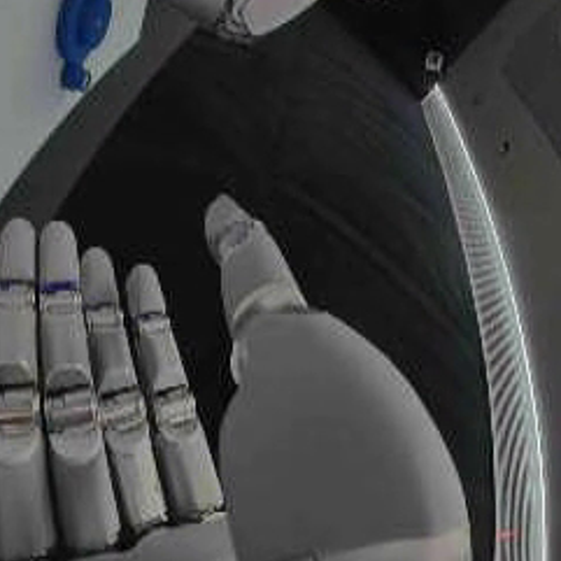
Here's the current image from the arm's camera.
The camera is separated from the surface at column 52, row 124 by 21.1 centimetres.
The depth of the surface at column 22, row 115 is 16.2 centimetres.
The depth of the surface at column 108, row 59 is 27.3 centimetres.
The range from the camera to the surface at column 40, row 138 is 20.0 centimetres.
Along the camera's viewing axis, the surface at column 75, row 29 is 17.0 centimetres out.
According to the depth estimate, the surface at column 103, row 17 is 18.8 centimetres from the camera.
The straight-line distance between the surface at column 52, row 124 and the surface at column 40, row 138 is 1.7 centimetres.
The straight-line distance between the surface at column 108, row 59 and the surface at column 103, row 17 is 10.0 centimetres.
